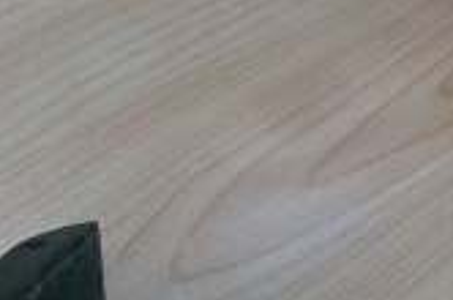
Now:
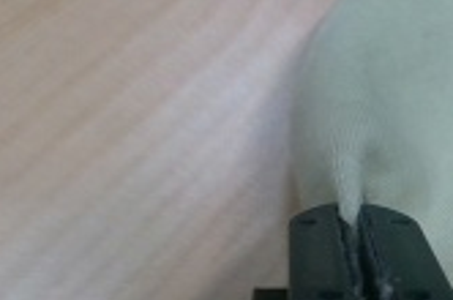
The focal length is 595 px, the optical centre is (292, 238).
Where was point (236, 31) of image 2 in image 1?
out of view
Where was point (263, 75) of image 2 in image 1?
out of view
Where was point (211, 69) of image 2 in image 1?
out of view
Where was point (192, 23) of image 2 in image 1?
out of view
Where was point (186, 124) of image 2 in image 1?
out of view
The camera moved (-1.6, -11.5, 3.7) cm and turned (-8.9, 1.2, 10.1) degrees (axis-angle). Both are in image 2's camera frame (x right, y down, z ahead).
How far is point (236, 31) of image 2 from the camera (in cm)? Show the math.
Same point in image 1: out of view, so can't triangulate
Depth by eye ≈ 14.9 cm
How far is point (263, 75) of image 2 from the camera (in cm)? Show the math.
Same point in image 1: out of view, so can't triangulate
Depth by eye ≈ 14.5 cm
